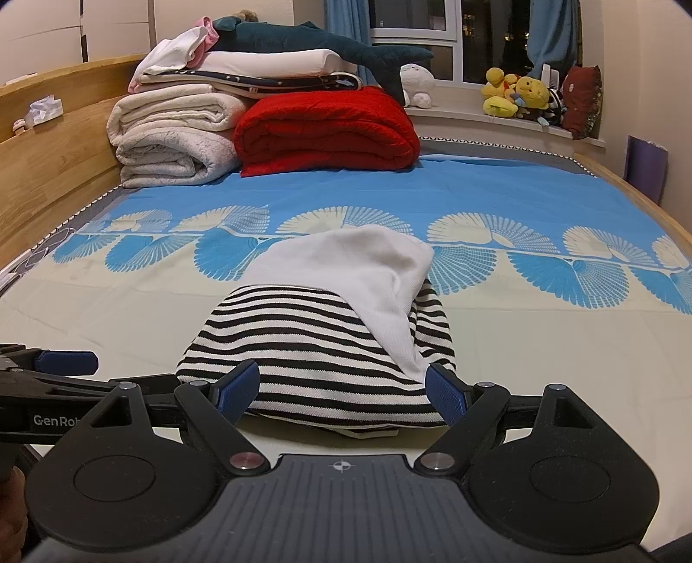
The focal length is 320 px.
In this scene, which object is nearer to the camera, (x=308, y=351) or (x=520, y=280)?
(x=308, y=351)

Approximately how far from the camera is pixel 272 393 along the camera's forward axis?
264 mm

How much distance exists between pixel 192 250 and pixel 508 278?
585mm

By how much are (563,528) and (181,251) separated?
67.8 cm

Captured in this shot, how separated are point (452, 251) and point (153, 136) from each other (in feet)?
3.47

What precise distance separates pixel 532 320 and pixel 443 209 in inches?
15.03

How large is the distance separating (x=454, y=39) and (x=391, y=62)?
4.259 feet

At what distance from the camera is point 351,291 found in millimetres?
339

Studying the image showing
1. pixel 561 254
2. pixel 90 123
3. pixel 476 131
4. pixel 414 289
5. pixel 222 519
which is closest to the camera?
pixel 222 519

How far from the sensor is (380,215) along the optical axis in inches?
26.90

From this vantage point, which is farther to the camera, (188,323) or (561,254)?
(561,254)

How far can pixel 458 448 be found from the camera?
61 mm

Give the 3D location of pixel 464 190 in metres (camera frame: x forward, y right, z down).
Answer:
(0.791, 0.317, -0.265)

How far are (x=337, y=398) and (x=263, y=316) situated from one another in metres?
0.11

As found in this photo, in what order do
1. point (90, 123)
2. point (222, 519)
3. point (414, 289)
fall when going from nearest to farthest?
point (222, 519) → point (414, 289) → point (90, 123)

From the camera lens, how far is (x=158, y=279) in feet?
1.73

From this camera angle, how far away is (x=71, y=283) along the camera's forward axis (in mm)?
547

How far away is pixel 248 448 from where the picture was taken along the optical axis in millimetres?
61

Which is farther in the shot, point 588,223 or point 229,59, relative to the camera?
point 229,59

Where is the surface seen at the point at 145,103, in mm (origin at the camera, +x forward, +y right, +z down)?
(910, -758, -712)

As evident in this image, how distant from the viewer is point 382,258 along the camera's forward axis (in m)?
0.37

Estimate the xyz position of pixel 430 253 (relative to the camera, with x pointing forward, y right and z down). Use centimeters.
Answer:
(37.9, 10.3, -4.5)

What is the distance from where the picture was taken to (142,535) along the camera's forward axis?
0.03m
